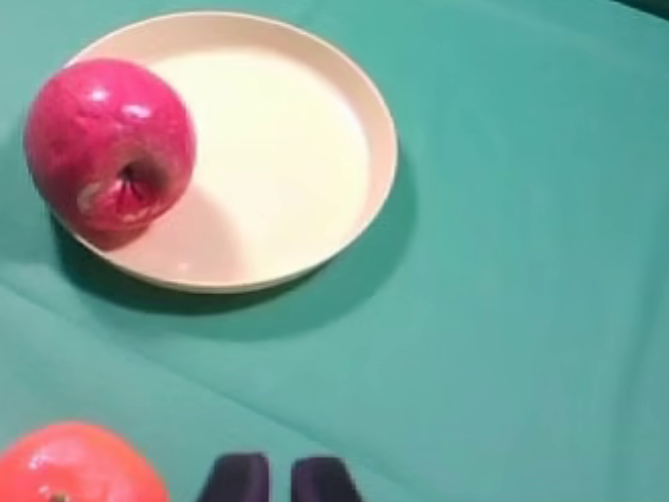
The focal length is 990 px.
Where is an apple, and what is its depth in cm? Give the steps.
Pixel: (110, 130)
Opposite edges: (110, 59), (110, 231)
Size in the image = 231 − 59 = 172 px
Actual size ≈ 7.7 cm
Distance = focal length × actual size ÷ size in the image = 990 × 7.7 ÷ 172 = 44.3 cm
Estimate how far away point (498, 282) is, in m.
0.493
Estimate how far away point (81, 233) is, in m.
0.464
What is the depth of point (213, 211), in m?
0.499
